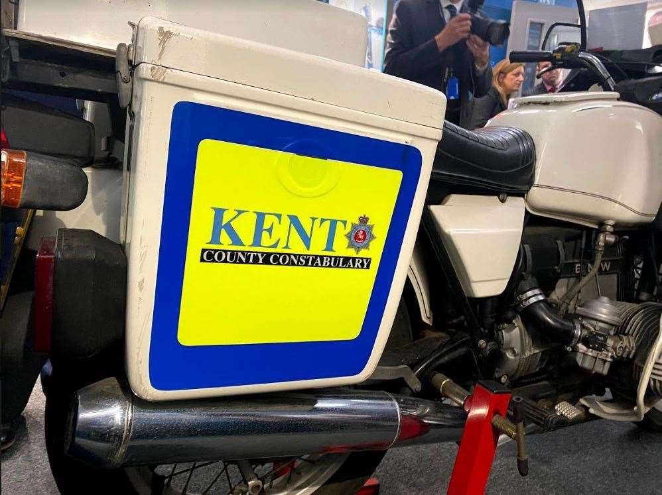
The physical width of the white motorcycle pannier comes out to 16.9 inches.
The span of the black plastic cover @ (87,293) along its longest direction is 6.0 inches.
Between the handlebar grip and the chrome exhaust pipe, the one closer to the camera is the chrome exhaust pipe.
The black rubber hose @ (546,316) is roughly 1.8 inches across.
The distance separating the black rubber hose @ (546,316) and the handlebar grip @ (530,56) is roughly 25.6 inches.
